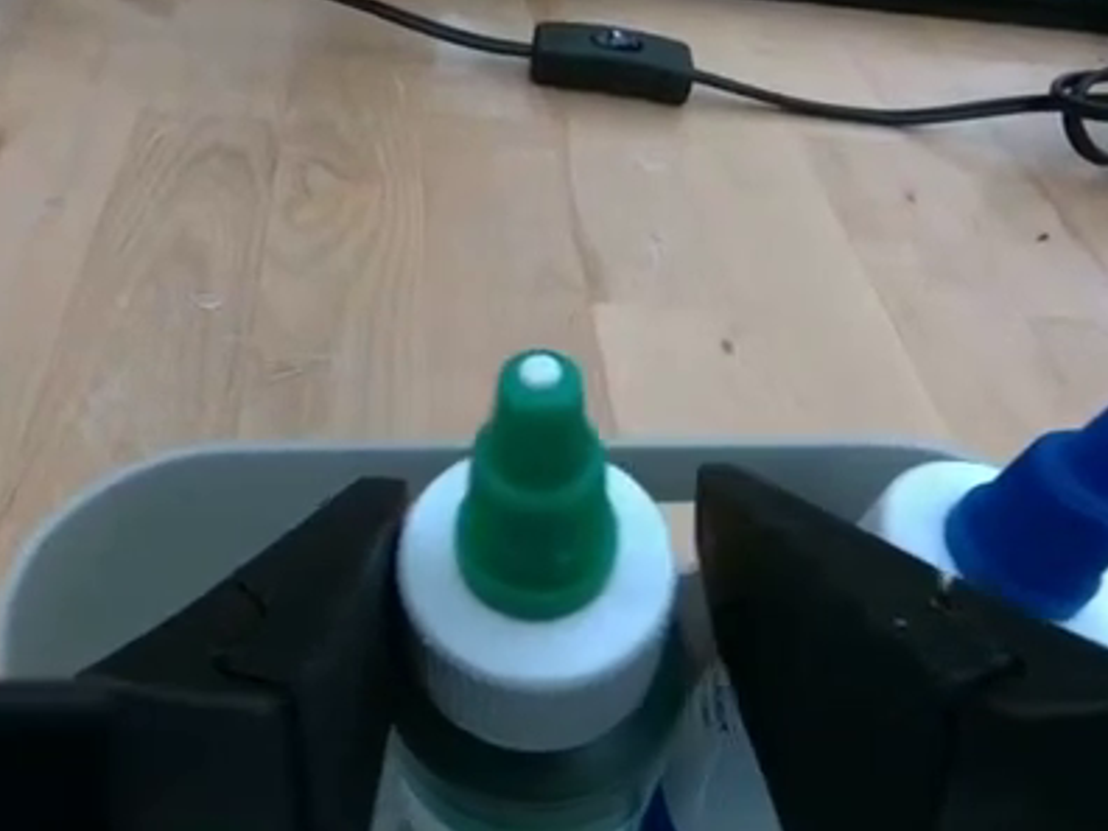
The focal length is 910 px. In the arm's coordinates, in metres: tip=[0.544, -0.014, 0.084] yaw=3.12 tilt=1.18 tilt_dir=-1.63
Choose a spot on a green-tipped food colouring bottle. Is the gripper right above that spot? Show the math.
Green-tipped food colouring bottle: pixel (533, 569)
Going straight down, the gripper lands at: (477, 781)
Offset right in the image ≈ -0.007 m (measured parallel to the ground, though from here the point appears right of the landing spot)
Offset up in the image ≈ -0.021 m (measured parallel to the ground, though from here the point appears above the landing spot)
Image right, in the arm's axes = (cos(yaw), sin(yaw)) = (cos(3.12), sin(3.12)) = (-1.000, 0.022)
Image up, in the arm's axes = (-sin(yaw), cos(yaw)) = (-0.022, -1.000)
Move = offset right * image right + offset up * image up = -0.007 * (-1.000, 0.022) + (-0.021) * (-0.022, -1.000) = (0.007, 0.021) m
New position = tip + move = (0.544, -0.014) + (0.007, 0.021) = (0.551, 0.007) m
Distance to move = sqrt(0.007^2 + 0.021^2) = 0.022 m
Lined up (within 0.02 m)? 0.022 >= 0.02, so no
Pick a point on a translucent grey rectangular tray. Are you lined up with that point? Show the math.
Translucent grey rectangular tray: pixel (102, 569)
Going straight down, the gripper lands at: (477, 781)
Offset right in the image ≈ -0.055 m
Offset up in the image ≈ -0.005 m (measured parallel to the ground, though from here the point appears above the landing spot)
Image right, in the arm's axes = (cos(yaw), sin(yaw)) = (cos(3.12), sin(3.12)) = (-1.000, 0.022)
Image up, in the arm's axes = (-sin(yaw), cos(yaw)) = (-0.022, -1.000)
Move = offset right * image right + offset up * image up = -0.055 * (-1.000, 0.022) + (-0.005) * (-0.022, -1.000) = (0.055, 0.004) m
New position = tip + move = (0.544, -0.014) + (0.055, 0.004) = (0.599, -0.010) m
Distance to move = sqrt(0.055^2 + 0.004^2) = 0.055 m
Lined up (within 0.02 m)? 0.055 >= 0.02, so no
